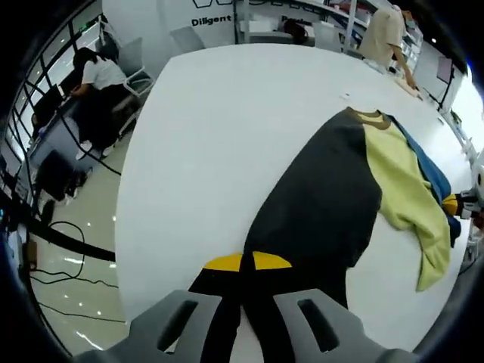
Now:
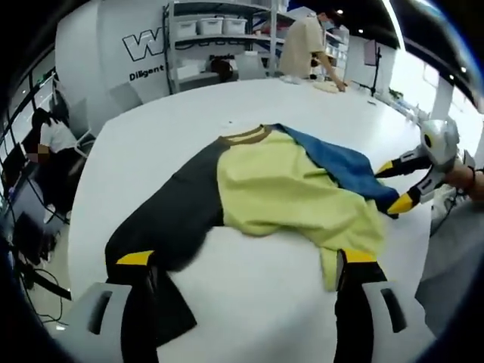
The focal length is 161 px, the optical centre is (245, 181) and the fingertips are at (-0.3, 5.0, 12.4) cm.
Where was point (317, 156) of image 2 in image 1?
[424, 168]
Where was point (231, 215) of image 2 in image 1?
[387, 202]
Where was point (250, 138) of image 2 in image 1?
[376, 123]
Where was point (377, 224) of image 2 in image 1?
[448, 246]
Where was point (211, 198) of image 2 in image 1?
[367, 179]
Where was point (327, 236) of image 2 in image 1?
[429, 244]
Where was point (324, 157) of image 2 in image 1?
[428, 171]
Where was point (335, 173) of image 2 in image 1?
[436, 190]
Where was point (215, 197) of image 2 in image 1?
[371, 179]
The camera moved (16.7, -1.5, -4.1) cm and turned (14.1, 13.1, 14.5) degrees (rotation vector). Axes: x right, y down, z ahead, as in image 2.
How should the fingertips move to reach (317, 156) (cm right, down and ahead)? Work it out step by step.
Same point in image 1: (424, 168)
Lens distortion: too large to triangulate
Estimated depth ≈ 29.8 cm
Right of the camera ≈ 14.4 cm
Down from the camera ≈ -5.0 cm
Offset = (right, down, depth) - fingertips = (14.4, -5.0, 29.8) - (-0.3, 5.0, 12.4) = (14.7, -10.0, 17.4) cm
Between the fingers? no
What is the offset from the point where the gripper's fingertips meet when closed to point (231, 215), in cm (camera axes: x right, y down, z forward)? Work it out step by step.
Same point in image 1: (387, 202)
Lens distortion: too large to triangulate
Estimated depth ≈ 21.1 cm
Right of the camera = (x - centre x) * depth / focal length = (231 - 245) * 21.1 / 161 = -1.8 cm
Down from the camera = (y - centre y) * depth / focal length = (215 - 181) * 21.1 / 161 = 4.5 cm
Offset = (right, down, depth) - fingertips = (-1.8, 4.5, 21.1) - (-0.3, 5.0, 12.4) = (-1.5, -0.5, 8.7) cm
Between the fingers? no
